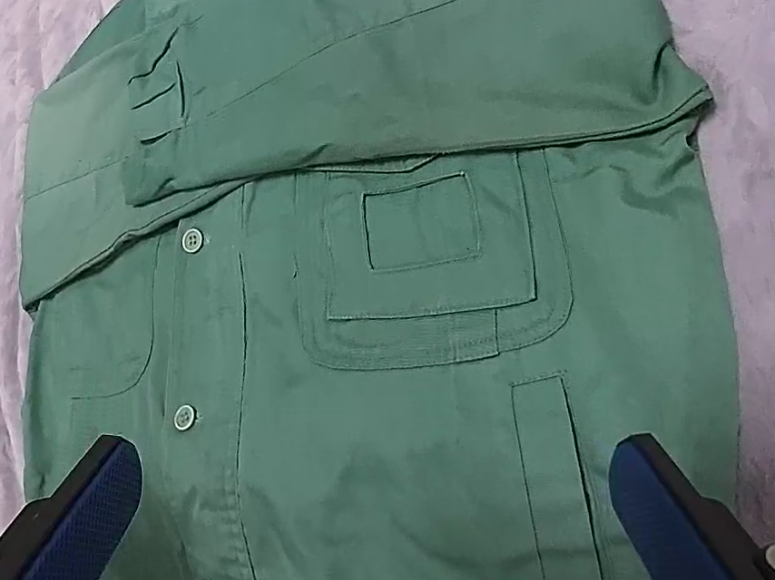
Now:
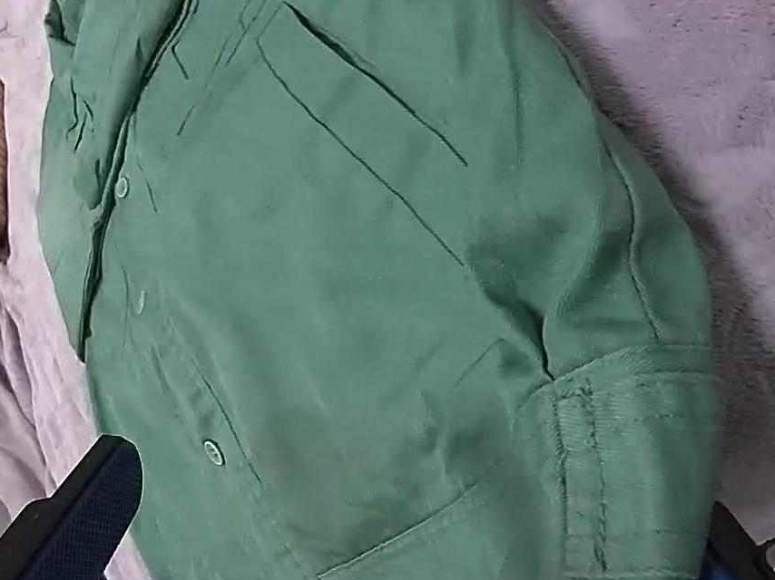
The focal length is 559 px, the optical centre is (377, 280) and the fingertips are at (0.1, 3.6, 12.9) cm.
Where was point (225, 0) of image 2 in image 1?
[474, 237]
